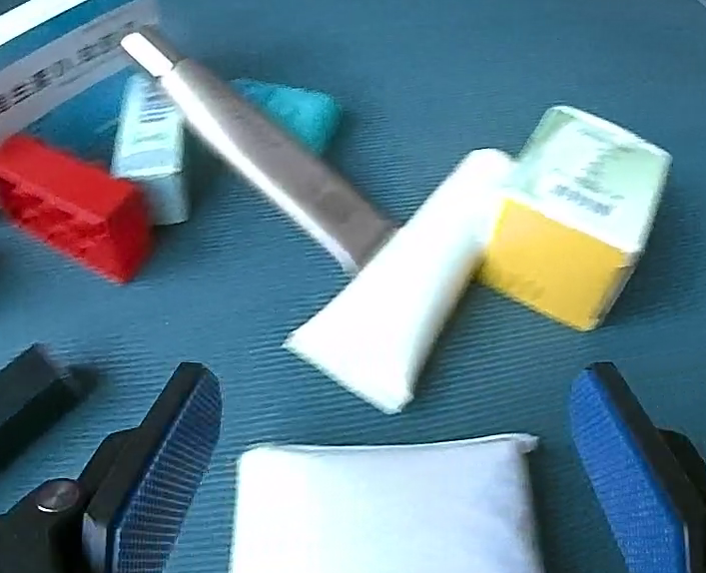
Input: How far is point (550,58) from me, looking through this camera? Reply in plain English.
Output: The range from the camera to point (550,58) is 11.6 inches.
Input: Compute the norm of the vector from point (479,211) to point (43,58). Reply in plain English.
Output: Point (43,58) lies at a distance from point (479,211) of about 6.6 inches.
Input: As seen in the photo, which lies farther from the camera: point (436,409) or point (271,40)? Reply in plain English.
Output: Of point (436,409) and point (271,40), the one farther from the camera is point (271,40).
